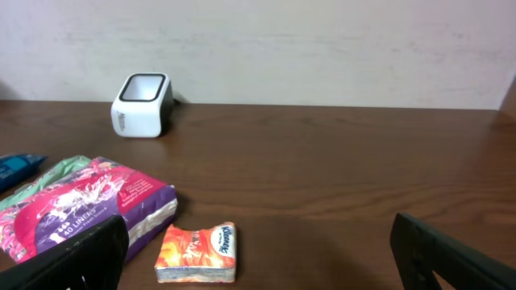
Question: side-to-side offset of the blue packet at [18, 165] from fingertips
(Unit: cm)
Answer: left: 32.3cm

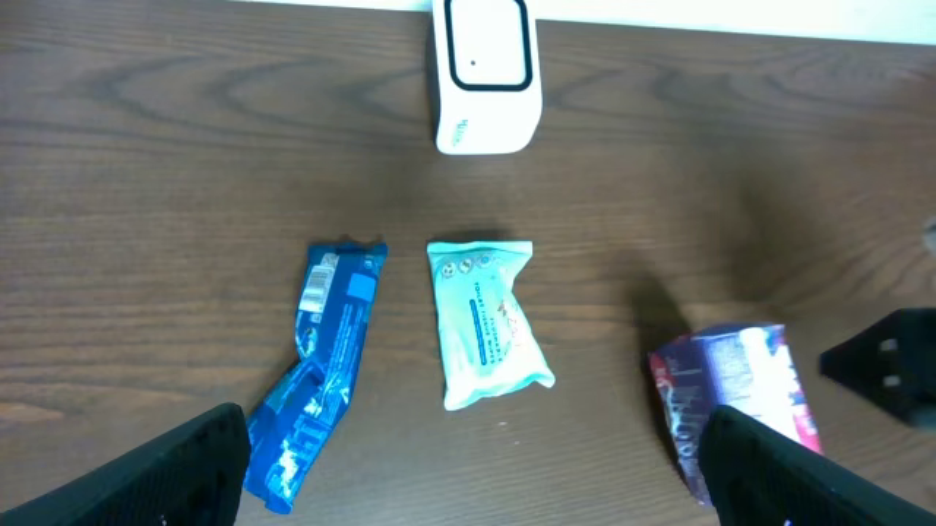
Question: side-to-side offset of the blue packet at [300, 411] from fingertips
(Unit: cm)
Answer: left: 11.2cm

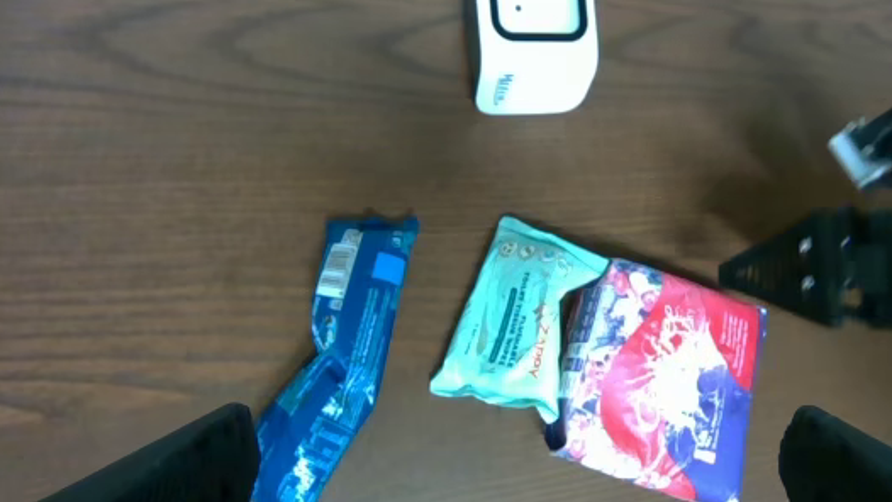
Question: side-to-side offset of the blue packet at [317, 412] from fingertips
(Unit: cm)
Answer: left: 11.1cm

